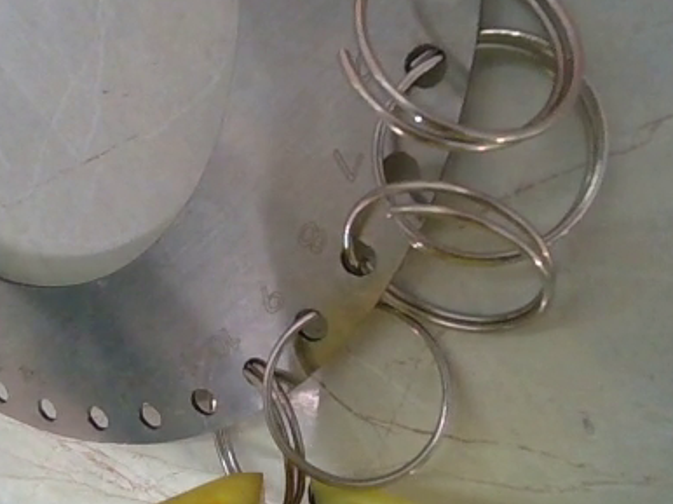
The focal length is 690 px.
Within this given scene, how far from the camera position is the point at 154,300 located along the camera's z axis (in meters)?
0.10

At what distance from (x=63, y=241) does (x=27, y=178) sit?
0.01 metres

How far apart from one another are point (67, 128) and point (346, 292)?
0.161 feet

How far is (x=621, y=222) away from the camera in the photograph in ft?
0.24

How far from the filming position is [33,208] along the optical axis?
0.11 metres

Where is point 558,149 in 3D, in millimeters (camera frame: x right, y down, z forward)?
(23, -11, 73)

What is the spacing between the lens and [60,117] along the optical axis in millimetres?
98

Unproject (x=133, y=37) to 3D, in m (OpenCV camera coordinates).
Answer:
(-0.027, -0.028, 0.088)

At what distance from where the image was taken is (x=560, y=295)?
0.256ft

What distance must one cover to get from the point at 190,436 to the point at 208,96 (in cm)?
5.0

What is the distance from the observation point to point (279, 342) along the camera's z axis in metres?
0.09

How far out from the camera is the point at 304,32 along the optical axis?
0.250 ft

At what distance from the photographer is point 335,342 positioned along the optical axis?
86 mm

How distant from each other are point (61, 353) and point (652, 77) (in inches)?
3.58

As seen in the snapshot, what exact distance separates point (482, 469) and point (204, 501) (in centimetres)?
3.5

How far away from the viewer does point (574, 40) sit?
0.226 ft

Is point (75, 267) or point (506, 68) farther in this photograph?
point (75, 267)

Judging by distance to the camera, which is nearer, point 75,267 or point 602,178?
point 602,178

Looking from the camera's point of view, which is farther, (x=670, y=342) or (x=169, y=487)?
(x=169, y=487)

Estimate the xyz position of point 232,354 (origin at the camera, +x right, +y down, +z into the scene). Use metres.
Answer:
(-0.014, 0.014, 0.093)

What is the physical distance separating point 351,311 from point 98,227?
4.3cm
